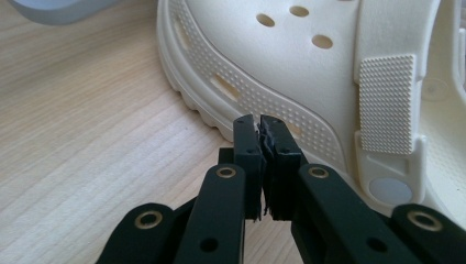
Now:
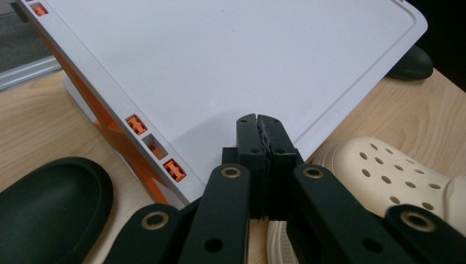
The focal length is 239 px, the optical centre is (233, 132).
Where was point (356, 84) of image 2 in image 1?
out of view
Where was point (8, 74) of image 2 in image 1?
out of view
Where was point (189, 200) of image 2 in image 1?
on the gripper
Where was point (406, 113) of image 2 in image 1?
out of view
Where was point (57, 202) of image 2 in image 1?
out of view
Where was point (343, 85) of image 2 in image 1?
out of view
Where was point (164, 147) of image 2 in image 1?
out of view
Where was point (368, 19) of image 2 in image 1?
out of view
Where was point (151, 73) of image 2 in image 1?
out of view
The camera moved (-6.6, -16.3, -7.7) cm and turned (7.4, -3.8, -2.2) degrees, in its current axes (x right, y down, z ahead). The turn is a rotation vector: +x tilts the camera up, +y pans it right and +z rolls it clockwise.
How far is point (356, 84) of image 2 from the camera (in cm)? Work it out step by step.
Match in image 1: out of view, so can't triangulate
Depth by eye ~ 14.6 cm
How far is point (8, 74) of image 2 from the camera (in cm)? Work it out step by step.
Match in image 1: out of view, so can't triangulate
Depth by eye ~ 95.5 cm
